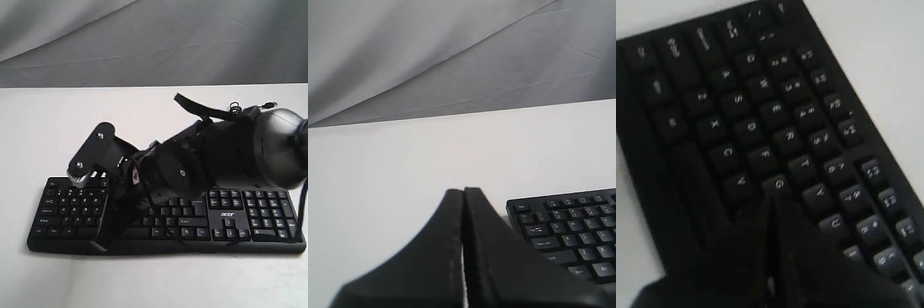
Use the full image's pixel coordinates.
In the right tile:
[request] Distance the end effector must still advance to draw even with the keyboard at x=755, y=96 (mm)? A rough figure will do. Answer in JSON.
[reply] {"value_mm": 86}
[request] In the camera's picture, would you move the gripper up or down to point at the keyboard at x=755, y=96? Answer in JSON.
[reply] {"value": "up"}
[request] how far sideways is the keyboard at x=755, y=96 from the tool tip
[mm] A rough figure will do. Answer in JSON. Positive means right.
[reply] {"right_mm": -7}
